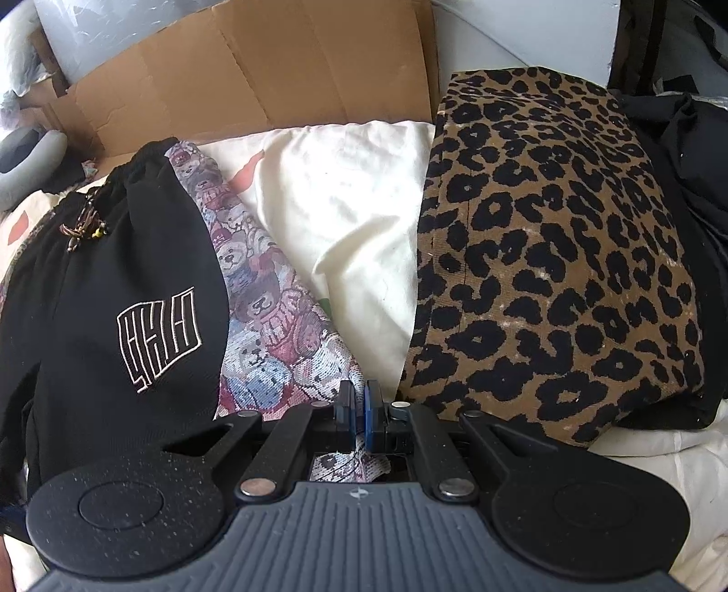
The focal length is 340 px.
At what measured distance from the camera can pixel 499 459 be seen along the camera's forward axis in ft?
0.212

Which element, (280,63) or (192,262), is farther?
(280,63)

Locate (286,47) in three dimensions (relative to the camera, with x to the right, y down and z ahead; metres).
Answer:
(-0.087, -0.299, 0.294)

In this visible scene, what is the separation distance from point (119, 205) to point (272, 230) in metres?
0.260

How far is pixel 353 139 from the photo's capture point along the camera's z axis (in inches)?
13.10

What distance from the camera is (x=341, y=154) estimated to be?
32.3cm

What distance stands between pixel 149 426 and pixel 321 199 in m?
0.239

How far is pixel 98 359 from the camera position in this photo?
0.237 metres

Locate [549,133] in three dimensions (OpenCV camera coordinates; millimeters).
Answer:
(130, -125, 190)

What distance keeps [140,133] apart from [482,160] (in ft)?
2.115

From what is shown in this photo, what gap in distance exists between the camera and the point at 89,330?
0.832 ft

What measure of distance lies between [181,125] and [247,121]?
15.0 cm

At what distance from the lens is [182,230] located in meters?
0.298

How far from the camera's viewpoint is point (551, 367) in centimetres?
14.9

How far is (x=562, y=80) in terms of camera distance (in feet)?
0.763

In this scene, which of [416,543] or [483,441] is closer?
[416,543]

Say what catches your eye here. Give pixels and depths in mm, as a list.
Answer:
- print cloth (273, 309): 212 mm
- shorts (114, 295): 276 mm
- white pillow (351, 219): 277 mm
